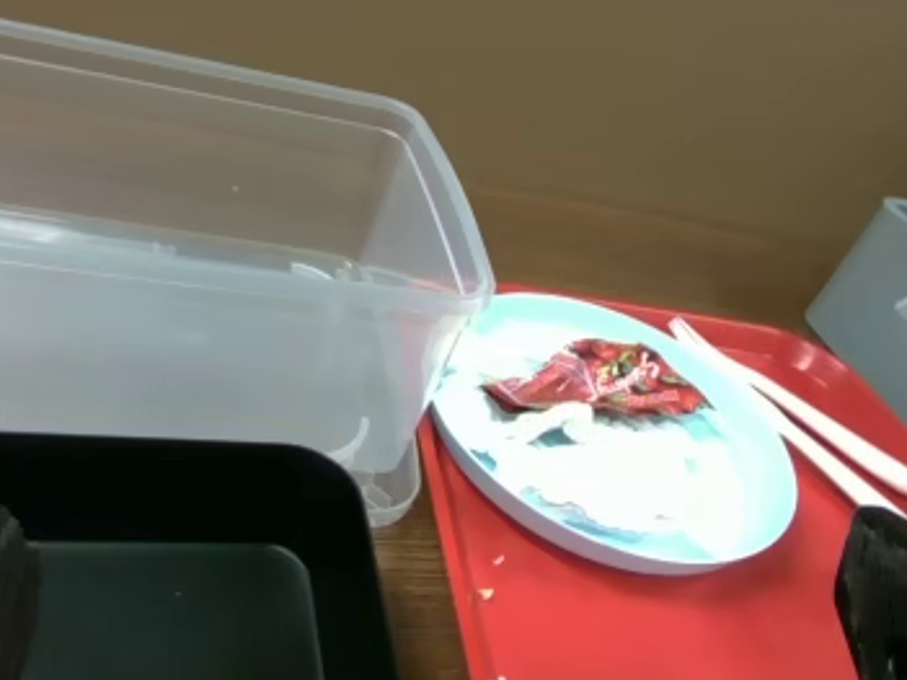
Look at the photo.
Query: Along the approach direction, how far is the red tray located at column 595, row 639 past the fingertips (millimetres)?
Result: I'd say 144 millimetres.
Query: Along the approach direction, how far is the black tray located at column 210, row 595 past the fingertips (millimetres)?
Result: I'd say 129 millimetres.
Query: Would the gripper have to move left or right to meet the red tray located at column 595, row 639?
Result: That's right.
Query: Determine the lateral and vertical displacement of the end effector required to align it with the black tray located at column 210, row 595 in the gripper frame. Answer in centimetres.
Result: Move 7.5 centimetres to the left and 15.3 centimetres down.
